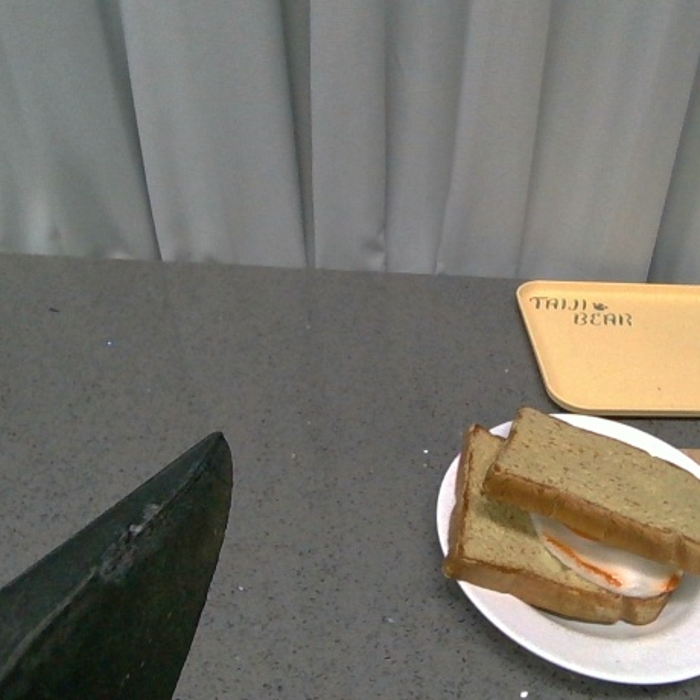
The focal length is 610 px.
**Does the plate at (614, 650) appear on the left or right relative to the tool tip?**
Right

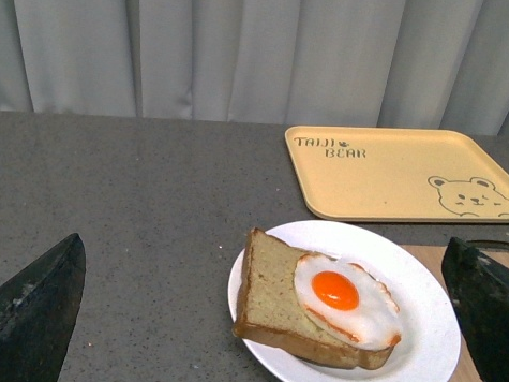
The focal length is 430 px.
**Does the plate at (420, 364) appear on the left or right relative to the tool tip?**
Right

